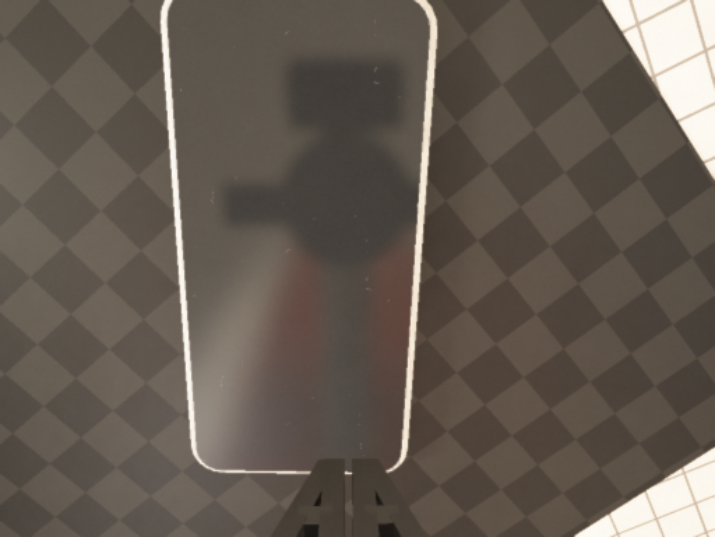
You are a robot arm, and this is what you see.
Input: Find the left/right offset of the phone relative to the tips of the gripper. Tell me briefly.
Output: Close to 13mm to the left.
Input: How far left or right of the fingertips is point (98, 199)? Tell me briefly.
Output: 71mm to the left, approximately.
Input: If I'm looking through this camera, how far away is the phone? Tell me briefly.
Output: Somewhere near 144mm.
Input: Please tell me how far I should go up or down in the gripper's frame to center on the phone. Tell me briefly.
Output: Target offset 20mm up.
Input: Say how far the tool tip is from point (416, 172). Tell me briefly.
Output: Approximately 86mm.
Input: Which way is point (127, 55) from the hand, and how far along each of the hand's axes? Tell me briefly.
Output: Point (127, 55) is 57mm to the left, 63mm up and 85mm forward.
